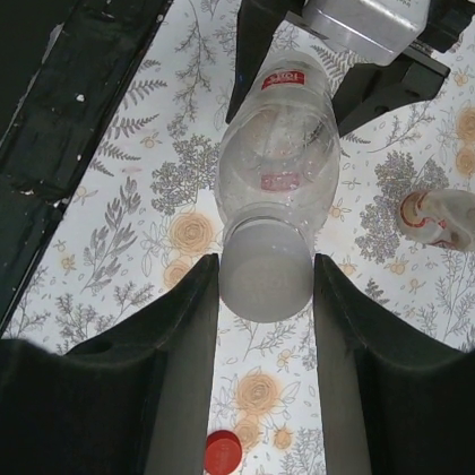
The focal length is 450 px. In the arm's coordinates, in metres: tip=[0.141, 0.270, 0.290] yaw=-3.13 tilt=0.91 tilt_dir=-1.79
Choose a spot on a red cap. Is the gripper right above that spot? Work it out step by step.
Red cap: pixel (219, 447)
Where the gripper would land: (267, 265)
Error right in the picture ≈ 0.027 m, after correcting for the viewing angle (in raw pixels, the point is left of the landing spot)
Error up in the picture ≈ -0.207 m
Picture right, in the arm's axes = (cos(yaw), sin(yaw)) = (cos(-3.13), sin(-3.13)) = (-1.000, -0.012)
Picture up, in the arm's axes = (-sin(yaw), cos(yaw)) = (0.012, -1.000)
Move = error right · picture right + error up · picture up = 0.027 · (-1.000, -0.012) + (-0.207) · (0.012, -1.000) = (-0.029, 0.207) m
Target = tip + move = (0.141, 0.270) + (-0.029, 0.207) = (0.112, 0.477) m
Distance to move = √((-0.029)² + 0.207²) = 0.209 m
Lined up (within 0.02 m)? 0.209 ≥ 0.02, so no
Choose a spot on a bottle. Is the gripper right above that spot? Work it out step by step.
Bottle: pixel (450, 219)
Where the gripper would land: (267, 265)
Error right in the picture ≈ 0.216 m
Error up in the picture ≈ 0.008 m
Picture right, in the arm's axes = (cos(yaw), sin(yaw)) = (cos(-3.13), sin(-3.13)) = (-1.000, -0.012)
Picture up, in the arm's axes = (-sin(yaw), cos(yaw)) = (0.012, -1.000)
Move = error right · picture right + error up · picture up = 0.216 · (-1.000, -0.012) + 0.008 · (0.012, -1.000) = (-0.216, -0.011) m
Target = tip + move = (0.141, 0.270) + (-0.216, -0.011) = (-0.075, 0.259) m
Distance to move = √((-0.216)² + (-0.011)²) = 0.216 m
Lined up (within 0.02 m)? 0.216 ≥ 0.02, so no
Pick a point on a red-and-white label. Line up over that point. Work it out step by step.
Red-and-white label: pixel (283, 78)
Where the gripper would land: (267, 265)
Error right in the picture ≈ 0.033 m
Error up in the picture ≈ 0.090 m
Picture right, in the arm's axes = (cos(yaw), sin(yaw)) = (cos(-3.13), sin(-3.13)) = (-1.000, -0.012)
Picture up, in the arm's axes = (-sin(yaw), cos(yaw)) = (0.012, -1.000)
Move = error right · picture right + error up · picture up = 0.033 · (-1.000, -0.012) + 0.090 · (0.012, -1.000) = (-0.032, -0.090) m
Target = tip + move = (0.141, 0.270) + (-0.032, -0.090) = (0.109, 0.180) m
Distance to move = √((-0.032)² + (-0.090)²) = 0.096 m
Lined up to begin with (within 0.02 m)? 0.096 ≥ 0.02, so no
